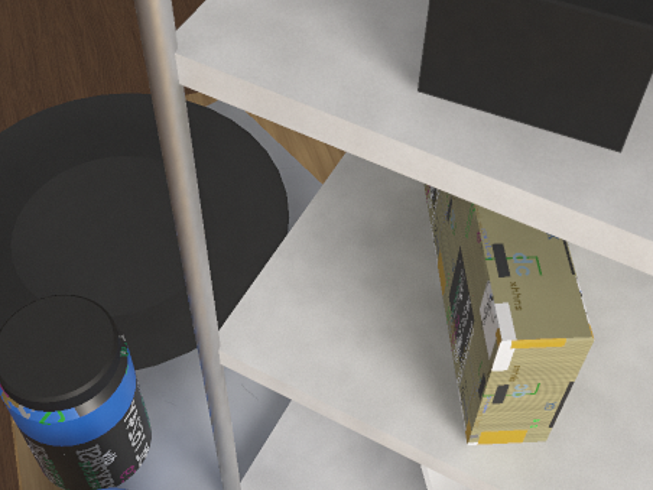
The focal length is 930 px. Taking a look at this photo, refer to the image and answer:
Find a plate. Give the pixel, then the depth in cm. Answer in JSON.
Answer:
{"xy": [101, 221], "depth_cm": 71.4}

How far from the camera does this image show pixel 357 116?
0.270 metres

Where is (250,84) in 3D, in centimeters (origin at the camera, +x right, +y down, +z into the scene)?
(-2.3, -4.8, 27.9)

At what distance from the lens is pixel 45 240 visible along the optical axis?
70.2 centimetres

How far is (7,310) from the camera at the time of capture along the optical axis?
0.657m

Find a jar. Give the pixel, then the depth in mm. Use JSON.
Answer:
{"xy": [72, 392], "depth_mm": 491}

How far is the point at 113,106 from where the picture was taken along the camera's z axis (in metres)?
0.770

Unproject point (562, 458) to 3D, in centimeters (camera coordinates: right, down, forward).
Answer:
(10.1, 9.2, 40.1)

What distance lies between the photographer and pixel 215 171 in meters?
0.740

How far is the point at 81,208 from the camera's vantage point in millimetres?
721

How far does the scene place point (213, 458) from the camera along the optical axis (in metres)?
0.604

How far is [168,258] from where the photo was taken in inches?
27.34
